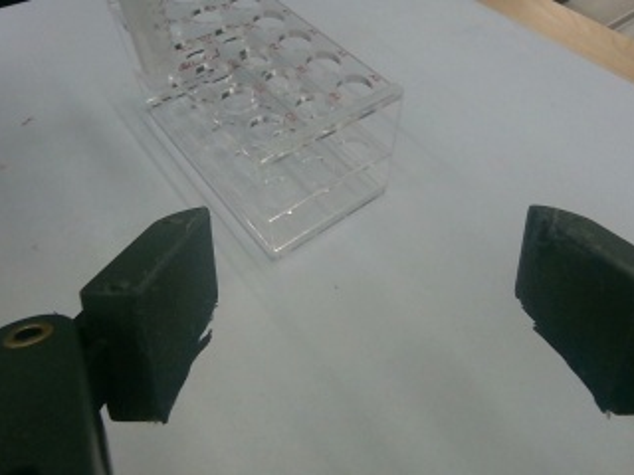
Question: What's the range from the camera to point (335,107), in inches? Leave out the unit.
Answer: 7.4

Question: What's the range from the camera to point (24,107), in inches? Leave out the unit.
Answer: 11.5

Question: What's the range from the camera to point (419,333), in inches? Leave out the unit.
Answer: 8.0

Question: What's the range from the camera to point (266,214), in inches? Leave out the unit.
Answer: 9.3

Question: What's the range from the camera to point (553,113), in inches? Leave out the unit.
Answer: 11.5

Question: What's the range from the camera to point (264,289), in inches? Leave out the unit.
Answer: 8.5

